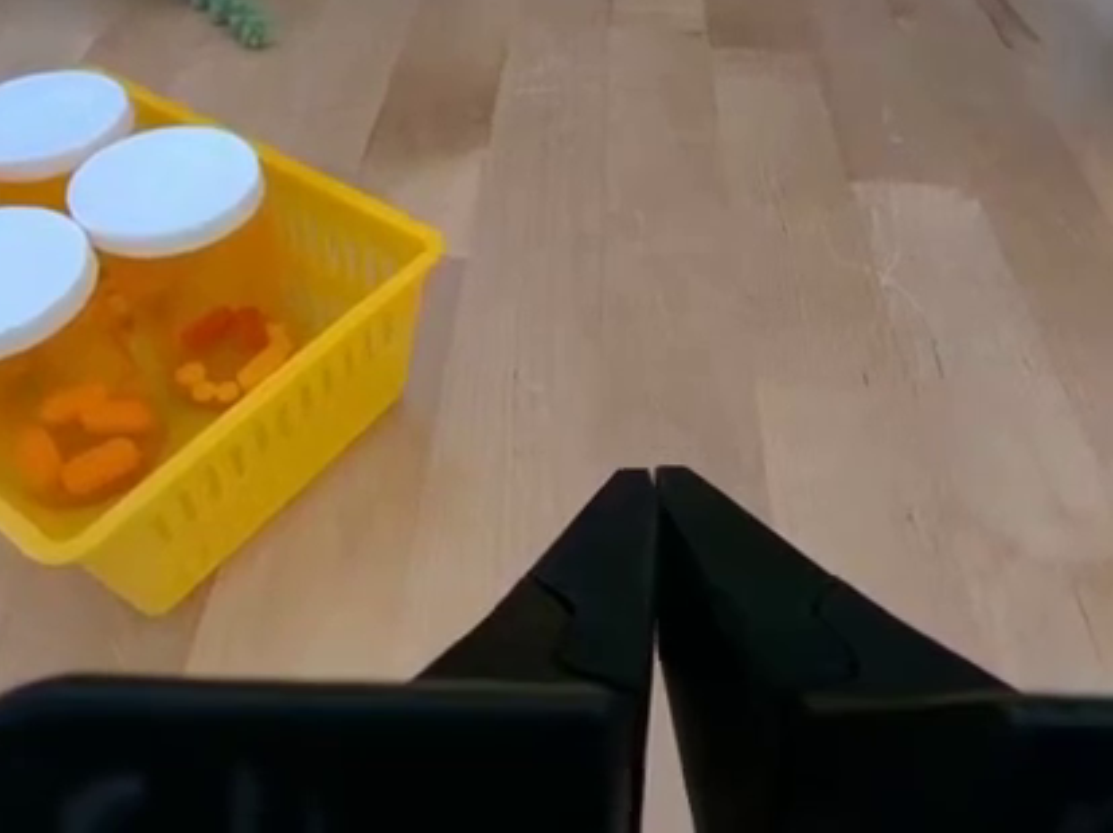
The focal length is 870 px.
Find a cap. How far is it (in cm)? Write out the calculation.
Location: (165, 192)
Opposite edges: (68, 208), (262, 176)
Apparent size = √((262 - 68)² + (208 - 176)²) = 197 px
Actual size ≈ 4.5 cm
Depth = focal length × actual size / apparent size = 870 × 4.5 / 197 = 19.9 cm
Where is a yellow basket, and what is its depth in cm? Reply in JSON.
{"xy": [356, 256], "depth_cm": 23.2}
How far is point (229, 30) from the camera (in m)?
0.404
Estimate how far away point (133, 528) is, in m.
0.167
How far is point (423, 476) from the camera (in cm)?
23.7
